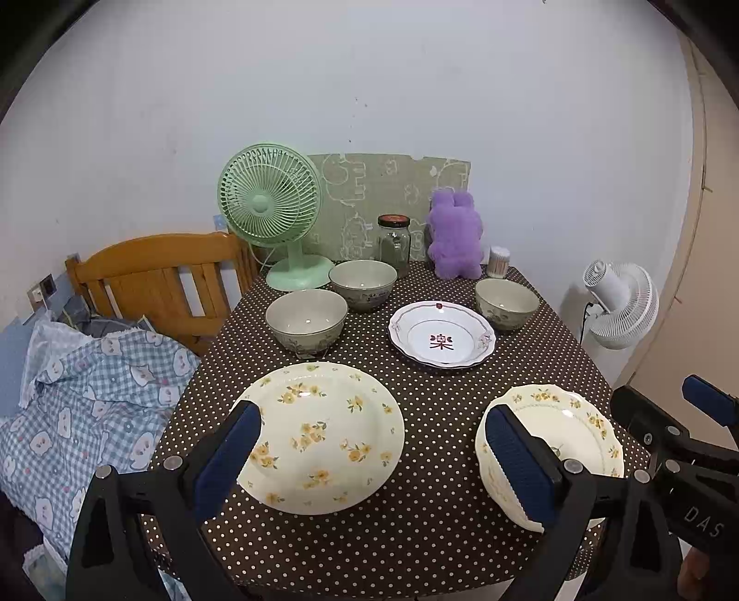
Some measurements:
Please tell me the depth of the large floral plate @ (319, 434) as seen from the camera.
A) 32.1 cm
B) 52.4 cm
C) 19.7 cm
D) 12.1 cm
A
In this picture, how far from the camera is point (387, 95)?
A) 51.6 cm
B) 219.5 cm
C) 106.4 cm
A
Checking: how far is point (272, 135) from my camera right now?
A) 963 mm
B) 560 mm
B
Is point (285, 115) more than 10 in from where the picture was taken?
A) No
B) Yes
B
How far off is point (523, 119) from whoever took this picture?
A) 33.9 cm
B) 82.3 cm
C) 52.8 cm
C
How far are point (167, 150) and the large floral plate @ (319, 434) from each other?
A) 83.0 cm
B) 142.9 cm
A
